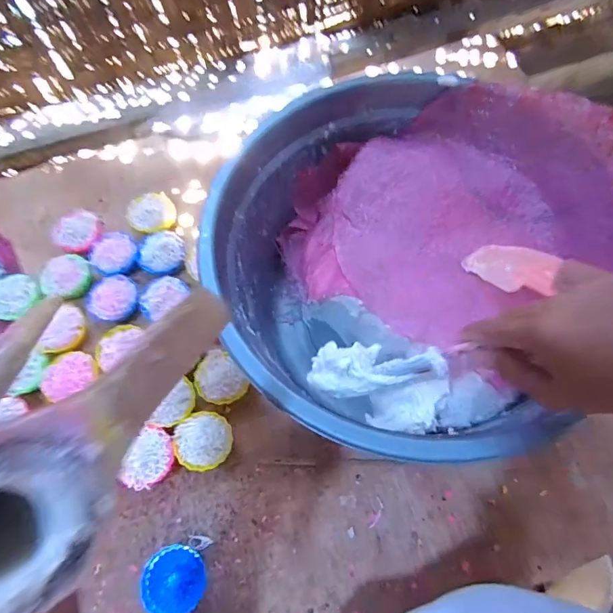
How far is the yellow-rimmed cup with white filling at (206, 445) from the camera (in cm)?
49.0
